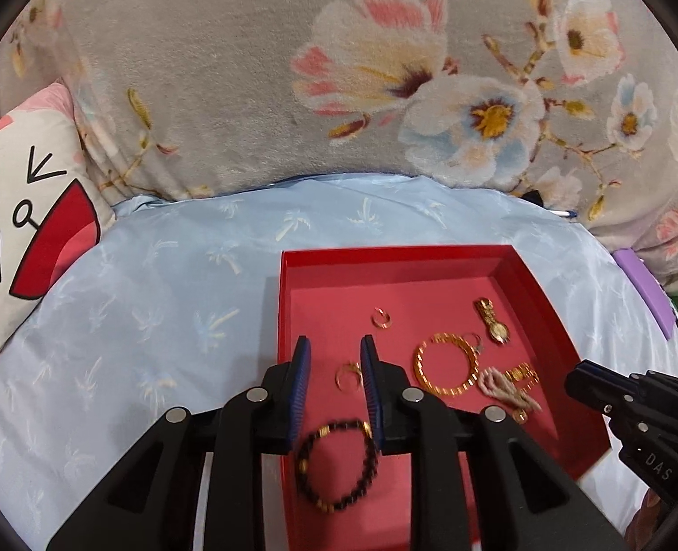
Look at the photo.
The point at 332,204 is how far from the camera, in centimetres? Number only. 33.0
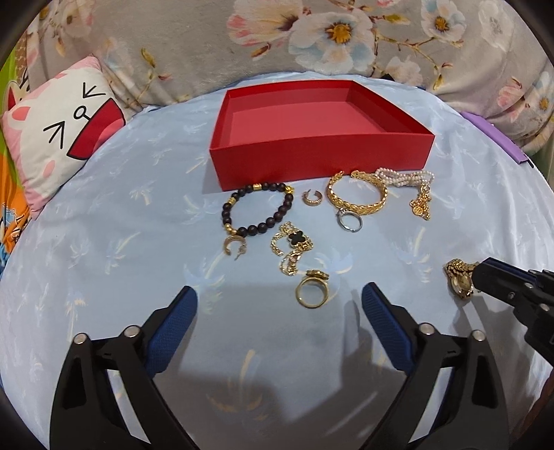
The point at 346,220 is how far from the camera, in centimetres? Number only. 17.1
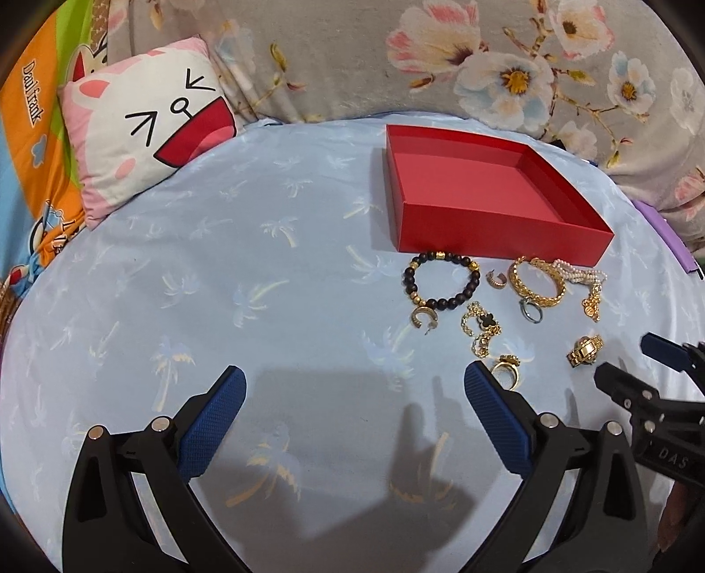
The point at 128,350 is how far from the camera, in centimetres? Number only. 15.5
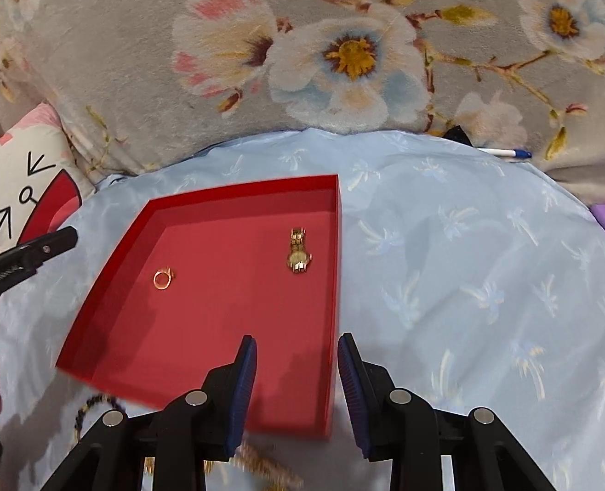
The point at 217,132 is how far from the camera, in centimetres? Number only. 45.3
